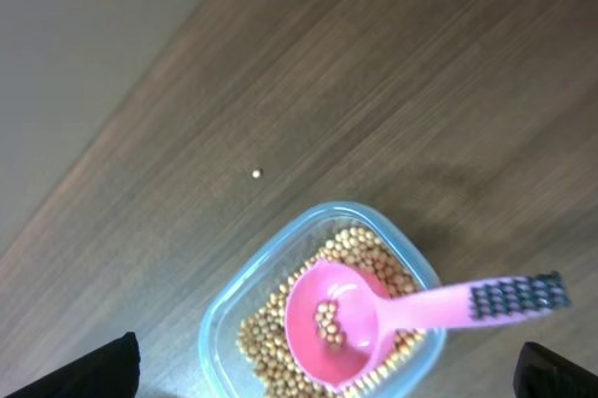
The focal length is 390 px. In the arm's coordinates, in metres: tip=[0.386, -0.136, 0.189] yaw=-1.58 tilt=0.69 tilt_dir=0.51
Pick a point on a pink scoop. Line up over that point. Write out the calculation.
Pink scoop: at (443, 308)
Spot straight below the gripper: (415, 317)
Offset right in the picture ≈ 0.014 m
Offset up in the picture ≈ 0.006 m
Picture right, in the arm's axes = (cos(yaw), sin(yaw)) = (cos(-1.58), sin(-1.58)) = (-0.009, -1.000)
Picture up, in the arm's axes = (-sin(yaw), cos(yaw)) = (1.000, -0.009)
Move = offset right * picture right + offset up * picture up = 0.014 * (-0.009, -1.000) + 0.006 * (1.000, -0.009) = (0.006, -0.014) m
New position = tip + move = (0.386, -0.136) + (0.006, -0.014) = (0.392, -0.150) m
Length of the move = sqrt(0.006^2 + (-0.014)^2) = 0.015 m
Lined up before moving (within 0.02 m)? 0.015 < 0.02, so yes
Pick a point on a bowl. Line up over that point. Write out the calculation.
Bowl: at (292, 246)
Spot straight below the gripper: (415, 317)
Offset right in the picture ≈ -0.081 m
Offset up in the picture ≈ 0.040 m
Picture right, in the arm's axes = (cos(yaw), sin(yaw)) = (cos(-1.58), sin(-1.58)) = (-0.009, -1.000)
Picture up, in the arm's axes = (-sin(yaw), cos(yaw)) = (1.000, -0.009)
Move = offset right * picture right + offset up * picture up = -0.081 * (-0.009, -1.000) + 0.040 * (1.000, -0.009) = (0.041, 0.081) m
New position = tip + move = (0.386, -0.136) + (0.041, 0.081) = (0.427, -0.055) m
Length of the move = sqrt(0.041^2 + 0.081^2) = 0.091 m
Lined up before moving (within 0.02 m)? 0.091 >= 0.02, so no
